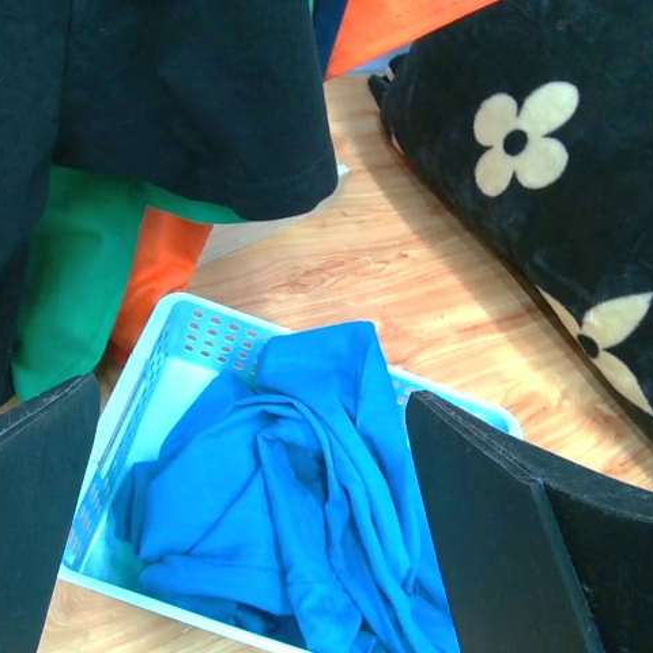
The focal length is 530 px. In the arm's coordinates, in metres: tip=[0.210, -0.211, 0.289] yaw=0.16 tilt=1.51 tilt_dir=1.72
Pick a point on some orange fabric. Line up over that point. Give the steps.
Orange fabric: pixel (377, 26)
Going straight down, the gripper lands at: (169, 566)
Error right in the picture ≈ 0.057 m
Error up in the picture ≈ 0.217 m
Picture right, in the arm's axes = (cos(yaw), sin(yaw)) = (cos(0.16), sin(0.16)) = (0.987, 0.159)
Picture up, in the arm's axes = (-sin(yaw), cos(yaw)) = (-0.159, 0.987)
Move = error right * picture right + error up * picture up = 0.057 * (0.987, 0.159) + 0.217 * (-0.159, 0.987) = (0.022, 0.223) m
Goal = tip + move = (0.210, -0.211) + (0.022, 0.223) = (0.232, 0.012) m
Length of the move = sqrt(0.022^2 + 0.223^2) = 0.224 m
Lined up before moving (within 0.02 m)? 0.224 >= 0.02, so no
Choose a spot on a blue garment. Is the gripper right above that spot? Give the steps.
Blue garment: pixel (275, 520)
Going straight down, the gripper lands at: (169, 566)
Error right in the picture ≈ 0.060 m
Error up in the picture ≈ 0.028 m
Picture right, in the arm's axes = (cos(yaw), sin(yaw)) = (cos(0.16), sin(0.16)) = (0.987, 0.159)
Picture up, in the arm's axes = (-sin(yaw), cos(yaw)) = (-0.159, 0.987)
Move = error right * picture right + error up * picture up = 0.060 * (0.987, 0.159) + 0.028 * (-0.159, 0.987) = (0.055, 0.037) m
Goal = tip + move = (0.210, -0.211) + (0.055, 0.037) = (0.265, -0.174) m
Length of the move = sqrt(0.055^2 + 0.037^2) = 0.066 m
Lined up (within 0.02 m)? 0.066 >= 0.02, so no
